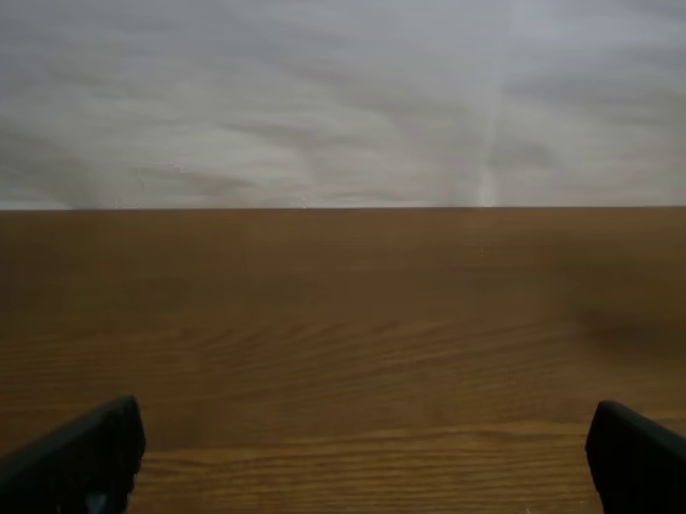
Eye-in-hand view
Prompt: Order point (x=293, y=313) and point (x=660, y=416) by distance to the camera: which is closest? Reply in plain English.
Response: That would be point (x=660, y=416).

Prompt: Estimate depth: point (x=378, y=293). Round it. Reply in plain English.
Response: Estimated at 47 centimeters.

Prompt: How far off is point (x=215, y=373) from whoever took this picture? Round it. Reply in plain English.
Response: Roughly 36 centimeters.

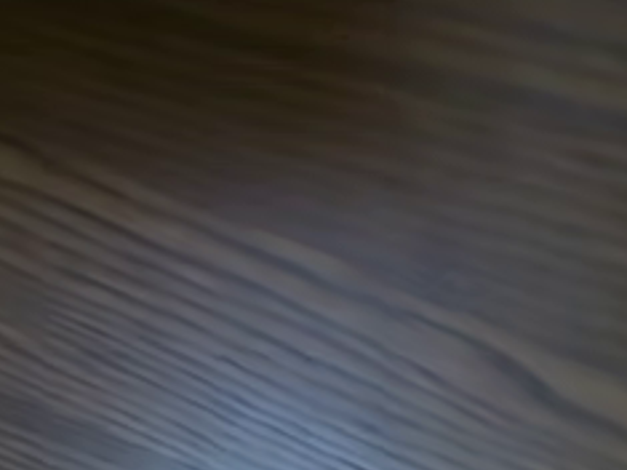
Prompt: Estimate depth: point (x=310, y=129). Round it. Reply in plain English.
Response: Estimated at 26 centimeters.

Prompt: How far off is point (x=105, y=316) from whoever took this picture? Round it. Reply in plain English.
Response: Roughly 25 centimeters.

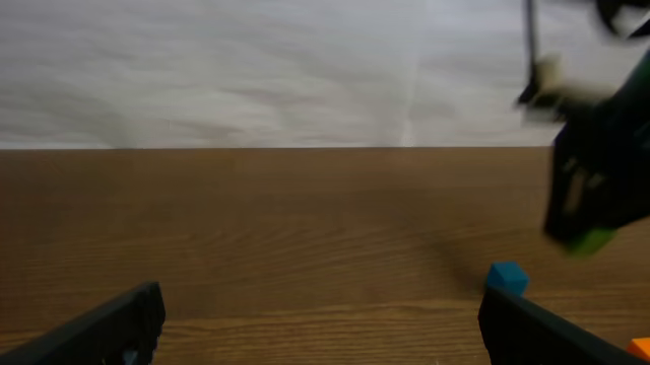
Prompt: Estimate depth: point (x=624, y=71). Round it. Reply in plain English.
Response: Estimated at 66 centimeters.

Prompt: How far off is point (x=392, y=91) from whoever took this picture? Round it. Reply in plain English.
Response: Roughly 62 centimeters.

